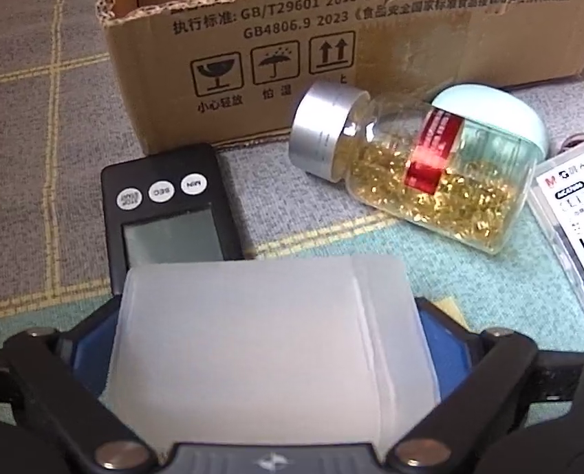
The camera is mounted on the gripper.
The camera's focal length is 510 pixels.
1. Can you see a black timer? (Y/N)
Y
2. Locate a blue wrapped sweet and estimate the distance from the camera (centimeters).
not in frame
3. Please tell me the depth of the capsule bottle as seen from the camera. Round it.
approximately 18 cm
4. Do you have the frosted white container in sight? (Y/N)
Y
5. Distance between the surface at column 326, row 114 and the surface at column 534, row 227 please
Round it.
approximately 11 cm
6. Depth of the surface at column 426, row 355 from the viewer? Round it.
approximately 11 cm
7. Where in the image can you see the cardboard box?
column 347, row 38
